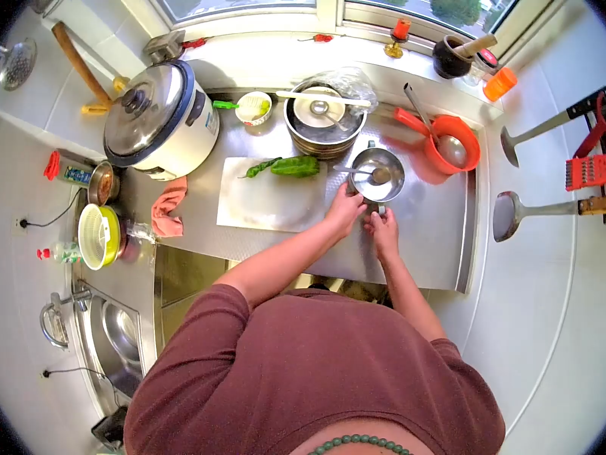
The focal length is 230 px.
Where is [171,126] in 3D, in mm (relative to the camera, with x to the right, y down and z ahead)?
(-284, -218, 411)

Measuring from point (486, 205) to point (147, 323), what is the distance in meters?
1.134

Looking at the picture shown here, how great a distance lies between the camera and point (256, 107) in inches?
23.79

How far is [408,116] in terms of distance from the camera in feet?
1.692

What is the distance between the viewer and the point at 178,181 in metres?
0.637

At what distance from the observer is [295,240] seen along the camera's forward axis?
15.95 inches

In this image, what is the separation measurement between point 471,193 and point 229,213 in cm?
71.2

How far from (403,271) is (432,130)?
0.387 metres

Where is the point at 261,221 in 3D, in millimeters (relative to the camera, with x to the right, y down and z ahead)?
(-110, -16, 614)

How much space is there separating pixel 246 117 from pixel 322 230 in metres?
0.430

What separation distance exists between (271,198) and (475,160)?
23.13 inches

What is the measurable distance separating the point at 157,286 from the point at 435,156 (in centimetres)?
100.2

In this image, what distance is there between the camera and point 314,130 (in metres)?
0.548

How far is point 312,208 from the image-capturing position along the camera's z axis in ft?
2.026

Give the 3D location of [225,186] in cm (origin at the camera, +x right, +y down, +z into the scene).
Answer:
(-21.8, -11.6, 62.5)

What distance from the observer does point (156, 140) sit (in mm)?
418

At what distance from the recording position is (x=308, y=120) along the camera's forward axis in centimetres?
55.9

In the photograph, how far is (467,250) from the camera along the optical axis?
56.3 cm
